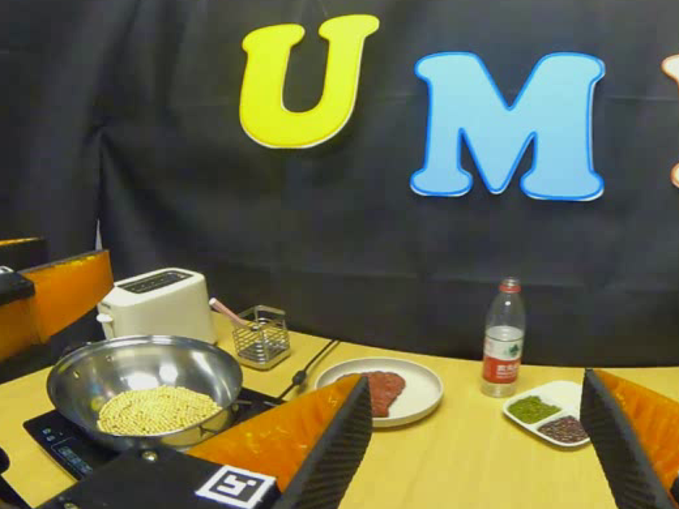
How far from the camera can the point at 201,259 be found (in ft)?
3.30

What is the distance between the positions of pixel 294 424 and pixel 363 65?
819 mm

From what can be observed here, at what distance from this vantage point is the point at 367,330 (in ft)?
2.85

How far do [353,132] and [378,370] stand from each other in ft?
1.70

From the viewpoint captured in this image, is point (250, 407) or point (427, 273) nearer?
point (250, 407)

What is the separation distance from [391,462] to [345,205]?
0.55 metres

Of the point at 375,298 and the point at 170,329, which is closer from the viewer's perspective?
the point at 170,329

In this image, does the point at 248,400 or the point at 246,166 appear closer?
the point at 248,400

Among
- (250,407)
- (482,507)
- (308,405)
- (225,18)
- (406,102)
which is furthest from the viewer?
(225,18)

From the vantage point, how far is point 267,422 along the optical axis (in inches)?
4.83

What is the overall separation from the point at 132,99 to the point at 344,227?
735 millimetres

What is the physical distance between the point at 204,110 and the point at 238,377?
72.3cm

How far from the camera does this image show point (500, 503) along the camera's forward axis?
1.264ft

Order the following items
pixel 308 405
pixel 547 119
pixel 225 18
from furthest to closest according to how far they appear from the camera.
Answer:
pixel 225 18 > pixel 547 119 > pixel 308 405

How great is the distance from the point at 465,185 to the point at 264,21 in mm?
665

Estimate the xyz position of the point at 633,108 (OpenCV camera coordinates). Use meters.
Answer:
(0.501, -0.288, 0.552)

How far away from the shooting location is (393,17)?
2.395 ft

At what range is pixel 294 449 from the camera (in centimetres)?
10.6

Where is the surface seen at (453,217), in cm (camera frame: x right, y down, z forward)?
(21.1, -7.8, 75.0)

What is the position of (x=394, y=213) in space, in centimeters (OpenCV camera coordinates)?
(10.6, -9.0, 79.9)

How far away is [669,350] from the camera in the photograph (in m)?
0.58

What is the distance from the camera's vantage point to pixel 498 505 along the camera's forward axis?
381 mm

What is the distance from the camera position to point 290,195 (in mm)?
888
